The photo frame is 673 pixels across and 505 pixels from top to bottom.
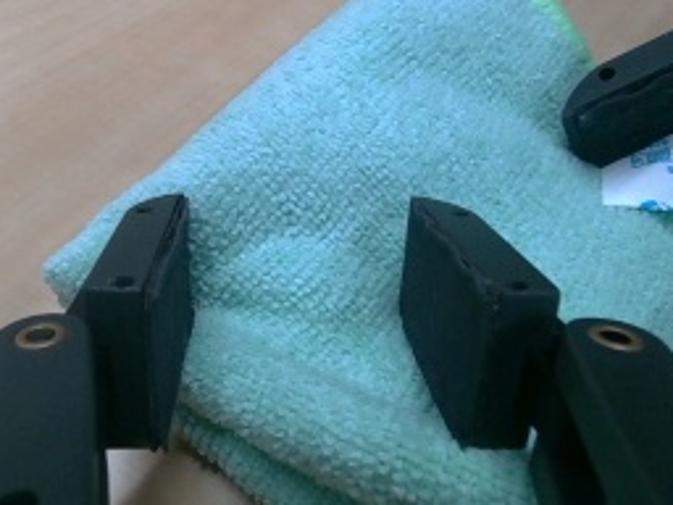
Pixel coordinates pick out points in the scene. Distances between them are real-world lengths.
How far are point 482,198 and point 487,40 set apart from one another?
0.040 metres

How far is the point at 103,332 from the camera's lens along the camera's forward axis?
0.229ft

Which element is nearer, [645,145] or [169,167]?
[169,167]

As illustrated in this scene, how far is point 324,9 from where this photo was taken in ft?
0.532

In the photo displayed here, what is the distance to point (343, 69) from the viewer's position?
0.377 feet

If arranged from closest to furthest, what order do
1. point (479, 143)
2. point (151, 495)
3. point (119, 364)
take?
point (119, 364) → point (151, 495) → point (479, 143)

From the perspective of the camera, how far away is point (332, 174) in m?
0.105

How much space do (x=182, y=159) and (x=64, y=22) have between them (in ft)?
0.244

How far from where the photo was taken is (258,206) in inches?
3.95

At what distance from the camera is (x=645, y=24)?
18.3cm

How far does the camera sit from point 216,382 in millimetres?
86

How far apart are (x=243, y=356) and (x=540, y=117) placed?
85 millimetres

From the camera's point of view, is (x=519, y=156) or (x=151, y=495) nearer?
(x=151, y=495)

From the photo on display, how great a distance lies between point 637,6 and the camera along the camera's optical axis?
0.614 feet

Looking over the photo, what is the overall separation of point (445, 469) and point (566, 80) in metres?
0.095

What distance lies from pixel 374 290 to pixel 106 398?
0.050 meters

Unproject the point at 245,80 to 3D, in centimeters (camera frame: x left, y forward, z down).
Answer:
(2.3, 14.4, -4.4)

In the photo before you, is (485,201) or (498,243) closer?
(498,243)

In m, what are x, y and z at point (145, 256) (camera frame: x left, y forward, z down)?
(0.027, 0.077, 0.001)

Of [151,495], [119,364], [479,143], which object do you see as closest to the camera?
[119,364]

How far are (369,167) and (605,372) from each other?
54 mm

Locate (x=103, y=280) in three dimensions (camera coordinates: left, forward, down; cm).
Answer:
(3.0, 7.1, 0.4)

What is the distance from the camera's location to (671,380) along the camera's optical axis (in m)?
0.068
